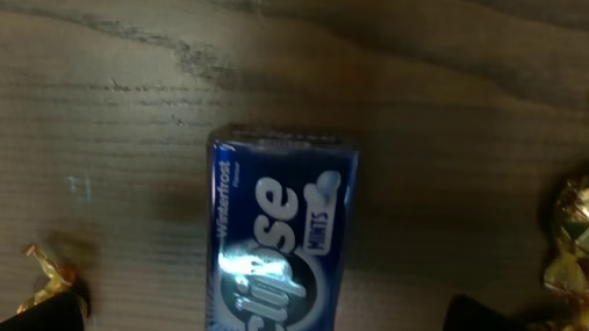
[request] From the camera, how far is the blue mint box at x=275, y=273?
[reply] The blue mint box at x=275, y=273 appears at a camera distance of 10.2cm.
[request] The gold-wrapped candy at x=583, y=244 to the blue mint box at x=275, y=273, how far?
[reply] The Euclidean distance from the gold-wrapped candy at x=583, y=244 to the blue mint box at x=275, y=273 measures 9.3cm.
[request] Less than 7cm from the camera: is that where point x=380, y=115 is? True or false?
[reply] false
[request] How far away from the viewer does point x=169, y=155 sit?
[reply] The camera sees point x=169, y=155 at a depth of 11.9cm.
[request] How far away does the gold-wrapped candy at x=583, y=244 sit from the point where this was shot?
[reply] Looking through the camera, the gold-wrapped candy at x=583, y=244 is about 11.9cm away.
[request] Tell me the distance between the camera and point x=422, y=107.
[reply] Point x=422, y=107 appears at a camera distance of 11.7cm.
[request] how far away is point x=569, y=73 from the camera in this shot
[reply] From where the picture was taken, point x=569, y=73 is about 11.6cm away.
